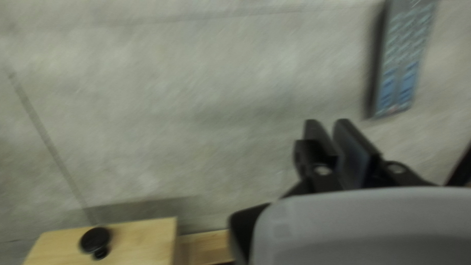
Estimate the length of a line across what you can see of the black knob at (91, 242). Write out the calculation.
Physical span ≈ 3.2 cm
Opposite edges: (79, 240), (108, 245)
Span in the image = √((108 − 79)² + (245 − 240)²) = 29 px
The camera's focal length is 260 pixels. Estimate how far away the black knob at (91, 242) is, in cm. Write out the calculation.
Distance from the camera = focal length × physical span / span in the image = 260 × 3.2 / 29 = 28.7 cm
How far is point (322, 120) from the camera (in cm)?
36.1
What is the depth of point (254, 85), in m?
0.318
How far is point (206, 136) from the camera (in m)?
0.358
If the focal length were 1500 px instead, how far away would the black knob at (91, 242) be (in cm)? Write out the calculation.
Distance from the camera = focal length × physical span / span in the image = 1500 × 3.2 / 29 = 165.5 cm
